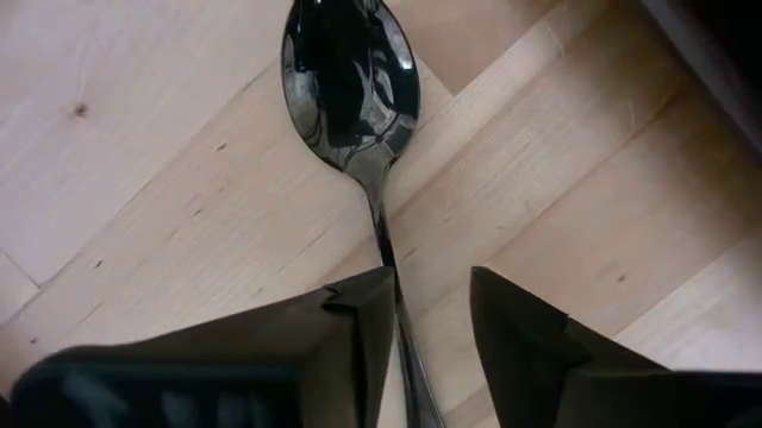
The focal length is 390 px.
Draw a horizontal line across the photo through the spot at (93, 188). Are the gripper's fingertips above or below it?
below

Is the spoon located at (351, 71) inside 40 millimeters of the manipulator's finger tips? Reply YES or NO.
NO

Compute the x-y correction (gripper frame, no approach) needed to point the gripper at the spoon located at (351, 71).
left: 19 millimeters, up: 57 millimeters

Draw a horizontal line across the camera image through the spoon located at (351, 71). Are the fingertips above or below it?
below

